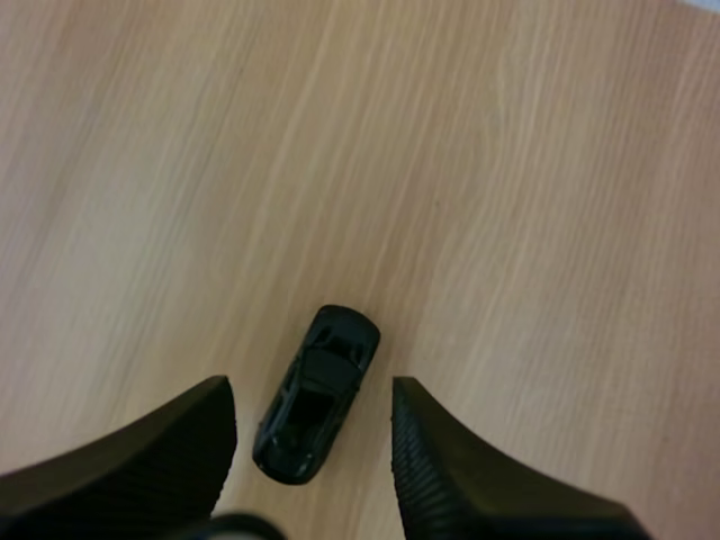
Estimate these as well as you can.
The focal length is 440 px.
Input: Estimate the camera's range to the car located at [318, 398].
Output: 6.4 inches.
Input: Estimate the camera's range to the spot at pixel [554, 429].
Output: 7.2 inches.
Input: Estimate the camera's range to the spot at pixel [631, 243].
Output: 7.5 inches.
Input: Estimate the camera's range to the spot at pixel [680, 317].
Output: 7.5 inches.
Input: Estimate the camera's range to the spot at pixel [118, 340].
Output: 6.9 inches.
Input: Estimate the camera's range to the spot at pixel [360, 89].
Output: 7.5 inches.
